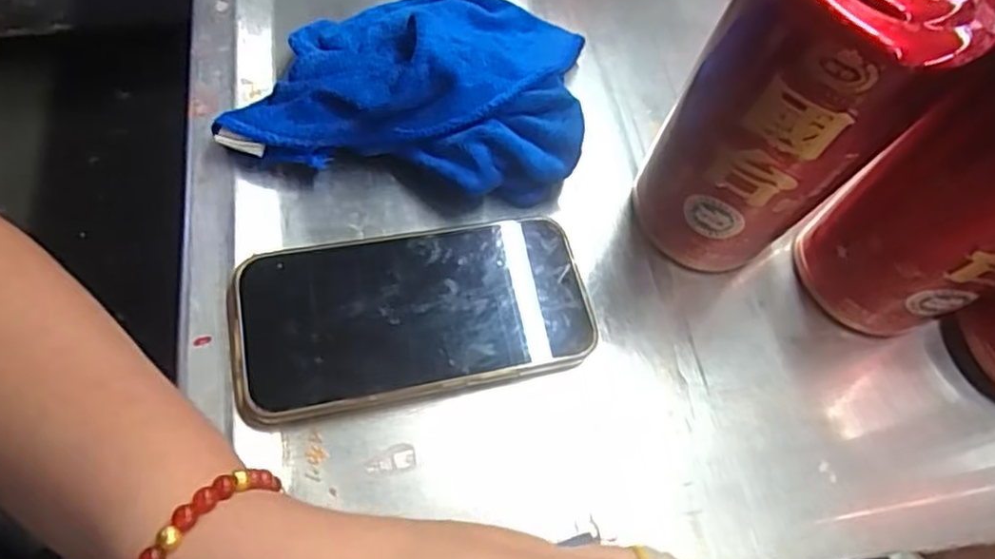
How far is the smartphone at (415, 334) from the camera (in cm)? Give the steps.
Edges: (232, 350), (584, 284)
Real size parallel to the image plane ≈ 16.4 cm
Apparent size = √((584 − 232)² + (350 − 284)²) = 358 px
Focal length ≈ 710 px
Distance from the camera = focal length × real size / apparent size = 710 × 16.4 / 358 = 32.5 cm
